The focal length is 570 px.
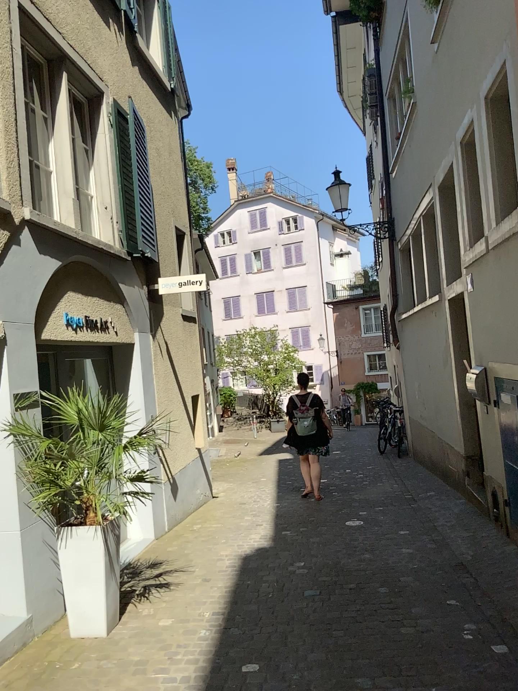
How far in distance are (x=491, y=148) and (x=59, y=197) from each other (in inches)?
133

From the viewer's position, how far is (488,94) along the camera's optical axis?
429cm

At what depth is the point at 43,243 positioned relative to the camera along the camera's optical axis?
4.28 metres

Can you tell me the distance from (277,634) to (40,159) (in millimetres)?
3726

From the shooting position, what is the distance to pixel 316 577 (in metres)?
4.36

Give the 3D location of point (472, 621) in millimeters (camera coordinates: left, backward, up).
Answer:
(-1262, -3418, -1649)

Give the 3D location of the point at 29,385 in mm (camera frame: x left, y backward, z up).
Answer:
(1576, -3930, -291)

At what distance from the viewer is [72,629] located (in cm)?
370

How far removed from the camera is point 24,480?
3781 mm

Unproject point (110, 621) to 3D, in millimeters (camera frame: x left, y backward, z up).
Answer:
(956, -3676, -1774)

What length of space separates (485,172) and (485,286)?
2.91 ft

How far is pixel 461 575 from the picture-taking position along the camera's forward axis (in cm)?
417

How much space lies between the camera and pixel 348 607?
12.3 feet

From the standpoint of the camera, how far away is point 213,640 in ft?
11.2

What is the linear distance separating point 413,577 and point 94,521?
2.31 m

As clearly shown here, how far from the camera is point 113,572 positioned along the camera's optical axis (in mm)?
3768
